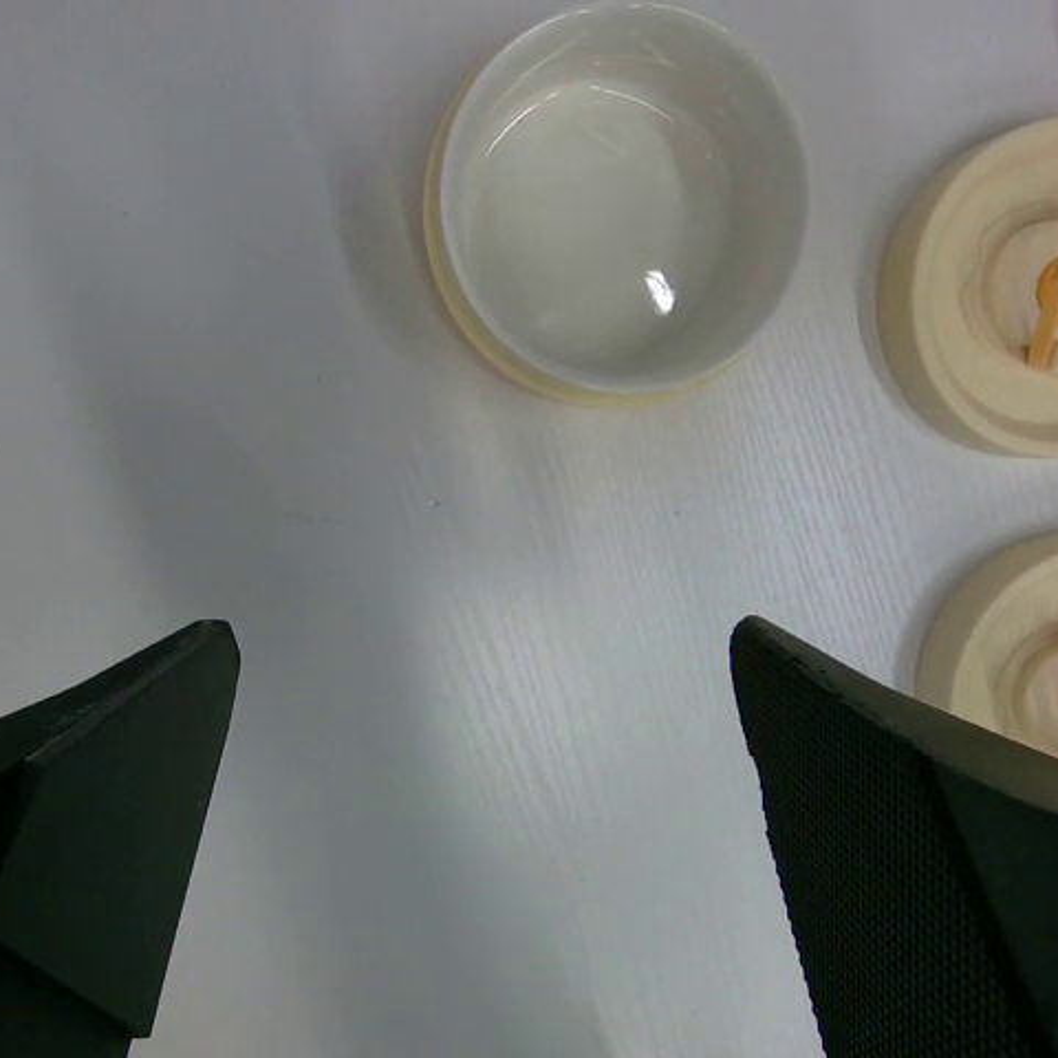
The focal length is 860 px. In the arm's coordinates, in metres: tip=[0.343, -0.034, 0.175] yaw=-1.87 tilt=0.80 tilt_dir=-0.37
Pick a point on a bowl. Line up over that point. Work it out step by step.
Bowl: at (618, 177)
Where the gripper would land: (450, 551)
Gap right in the image ~ 0.057 m
Gap up in the image ~ 0.125 m
Image right, in the arm's axes = (cos(yaw), sin(yaw)) = (cos(-1.87), sin(-1.87)) = (-0.295, -0.956)
Image up, in the arm's axes = (-sin(yaw), cos(yaw)) = (0.956, -0.295)
Move = gap right * image right + gap up * image up = 0.057 * (-0.295, -0.956) + 0.125 * (0.956, -0.295) = (0.103, -0.091) m
New position = tip + move = (0.343, -0.034) + (0.103, -0.091) = (0.446, -0.125) m
Distance to move = sqrt(0.103**2 + (-0.091)**2) = 0.137 m
Already lined up (within 0.02 m)? 0.137 >= 0.02, so no
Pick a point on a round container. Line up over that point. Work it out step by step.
Round container: at (979, 236)
Where the gripper would land: (450, 551)
Gap right in the image ~ 0.183 m
Gap up in the image ~ 0.108 m
Image right, in the arm's axes = (cos(yaw), sin(yaw)) = (cos(-1.87), sin(-1.87)) = (-0.295, -0.956)
Image up, in the arm's axes = (-sin(yaw), cos(yaw)) = (0.956, -0.295)
Move = gap right * image right + gap up * image up = 0.183 * (-0.295, -0.956) + 0.108 * (0.956, -0.295) = (0.049, -0.207) m
New position = tip + move = (0.343, -0.034) + (0.049, -0.207) = (0.392, -0.241) m
Distance to move = sqrt(0.049**2 + (-0.207)**2) = 0.213 m
Already lined up (within 0.02 m)? 0.213 >= 0.02, so no
